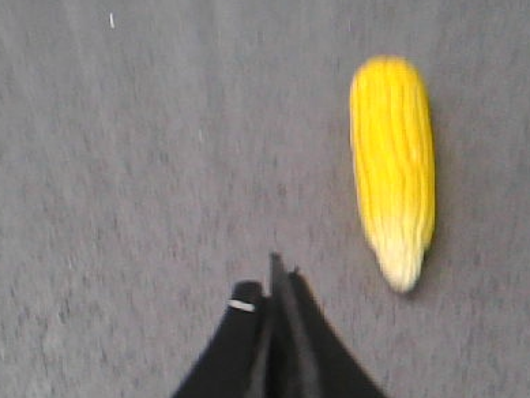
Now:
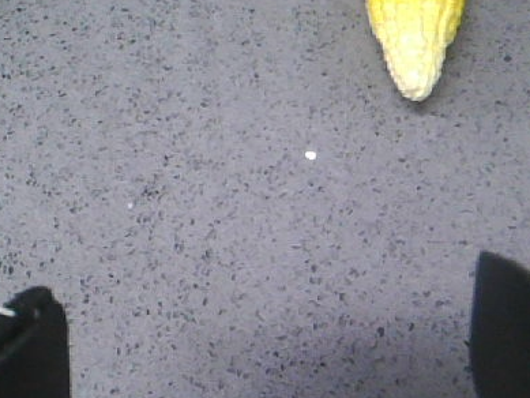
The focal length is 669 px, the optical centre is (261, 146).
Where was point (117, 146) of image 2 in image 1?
[171, 331]
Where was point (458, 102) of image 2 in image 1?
[440, 295]
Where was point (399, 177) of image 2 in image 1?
[397, 351]
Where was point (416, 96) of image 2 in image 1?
[403, 287]
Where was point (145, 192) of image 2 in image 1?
hidden
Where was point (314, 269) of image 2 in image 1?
out of view
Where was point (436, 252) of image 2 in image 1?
out of view
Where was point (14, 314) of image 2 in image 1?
on the gripper
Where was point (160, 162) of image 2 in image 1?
hidden
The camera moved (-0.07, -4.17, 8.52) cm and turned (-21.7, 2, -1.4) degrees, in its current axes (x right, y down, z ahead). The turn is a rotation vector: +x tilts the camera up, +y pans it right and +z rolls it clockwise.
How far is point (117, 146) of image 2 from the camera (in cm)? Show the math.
Same point in image 1: (171, 331)
Lens distortion: small
Without the rotation = (171, 331) rotated by (21.7, -2, 1.4) degrees = (149, 71)
Parallax in y = 71 - 146 = -75 px
Pixels from centre = 71 - 146 = -75 px
Depth = (focal length * move down - pixels from centre * move ahead) / parallax = (669 * (-4.17) - (-75) * 8.52) / (-75) = (-2789.73 - (-639)) / (-75) = -2150.73 / (-75) = 28.7 cm
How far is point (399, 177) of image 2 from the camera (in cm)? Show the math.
Same point in image 1: (397, 351)
Lens distortion: small
Without the rotation = (397, 351) rotated by (21.7, -2, 1.4) degrees = (366, 94)
Parallax in y = 94 - 177 = -83 px
Pixels from centre = 94 - 146 = -52 px
Depth = (focal length * move down - pixels from centre * move ahead) / parallax = (669 * (-4.17) - (-52) * 8.52) / (-83) = (-2789.73 - (-443.04)) / (-83) = -2346.69 / (-83) = 28.3 cm
